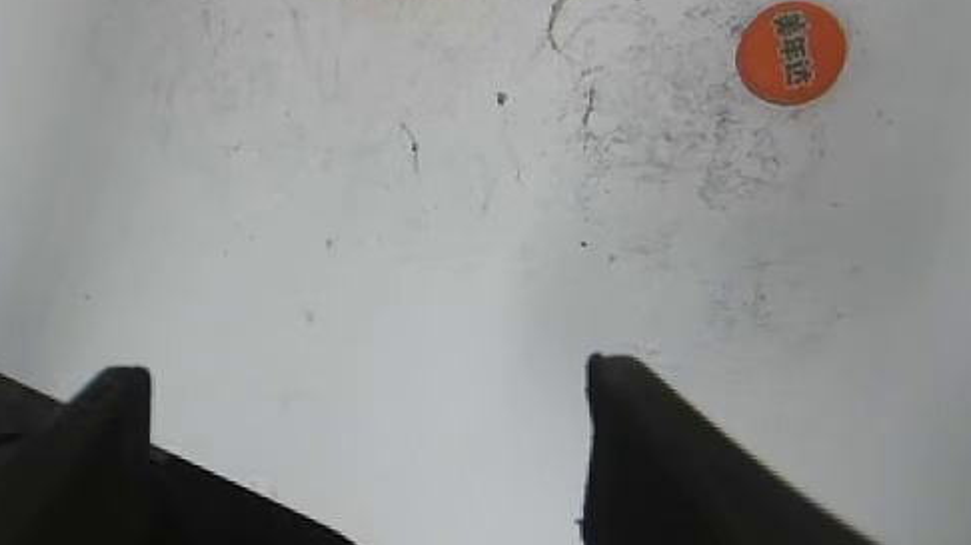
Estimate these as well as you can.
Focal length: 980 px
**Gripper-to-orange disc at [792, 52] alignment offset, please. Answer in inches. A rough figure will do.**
right 5 inches, then up 0 inches

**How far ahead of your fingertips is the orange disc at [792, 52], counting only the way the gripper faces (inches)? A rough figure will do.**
7 inches

